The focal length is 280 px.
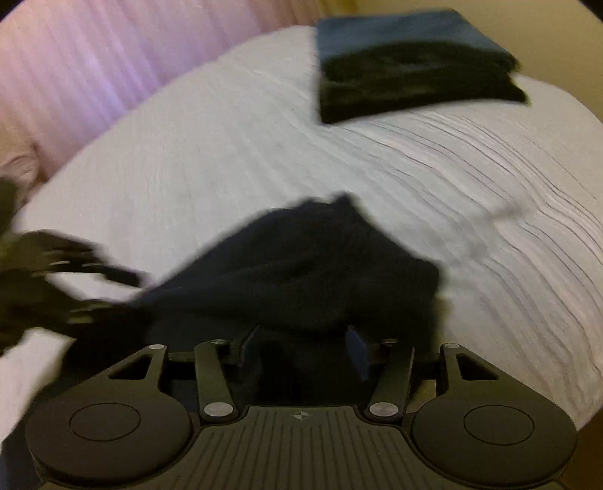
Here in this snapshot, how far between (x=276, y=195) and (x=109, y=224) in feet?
1.028

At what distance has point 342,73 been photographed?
1.114 ft

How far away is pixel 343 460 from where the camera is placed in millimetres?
43

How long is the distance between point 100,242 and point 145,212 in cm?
10.3

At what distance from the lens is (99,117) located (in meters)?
1.162

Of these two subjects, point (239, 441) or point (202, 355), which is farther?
point (202, 355)

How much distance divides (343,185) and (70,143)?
177.0 centimetres

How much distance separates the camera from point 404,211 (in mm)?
248

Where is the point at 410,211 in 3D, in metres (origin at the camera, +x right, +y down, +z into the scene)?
(0.106, -0.047, 0.246)

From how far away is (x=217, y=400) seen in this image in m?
0.061

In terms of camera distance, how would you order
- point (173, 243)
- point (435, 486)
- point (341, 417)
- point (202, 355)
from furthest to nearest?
point (173, 243) → point (202, 355) → point (341, 417) → point (435, 486)

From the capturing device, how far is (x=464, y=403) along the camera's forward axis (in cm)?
5.4

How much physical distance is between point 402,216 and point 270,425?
23.2cm

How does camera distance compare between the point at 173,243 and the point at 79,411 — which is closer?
the point at 79,411

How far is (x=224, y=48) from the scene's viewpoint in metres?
1.188

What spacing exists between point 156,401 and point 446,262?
222 mm

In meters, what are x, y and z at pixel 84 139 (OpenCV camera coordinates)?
(-1.255, -0.728, 1.198)

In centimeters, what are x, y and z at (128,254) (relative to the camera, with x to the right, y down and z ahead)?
(-23.3, -1.0, 34.0)

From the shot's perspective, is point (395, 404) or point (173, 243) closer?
point (395, 404)

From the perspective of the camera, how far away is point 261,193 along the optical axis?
1.051ft

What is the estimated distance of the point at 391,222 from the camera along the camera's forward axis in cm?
24.5

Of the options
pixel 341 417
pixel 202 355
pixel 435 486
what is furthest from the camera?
pixel 202 355
